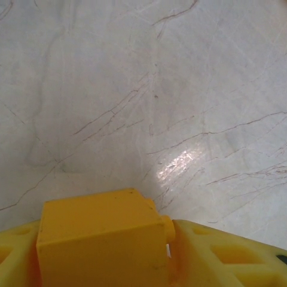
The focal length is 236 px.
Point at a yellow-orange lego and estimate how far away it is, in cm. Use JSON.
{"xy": [101, 239], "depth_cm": 7.0}
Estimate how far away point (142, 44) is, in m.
0.094
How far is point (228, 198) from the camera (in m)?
0.112
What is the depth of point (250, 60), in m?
0.104
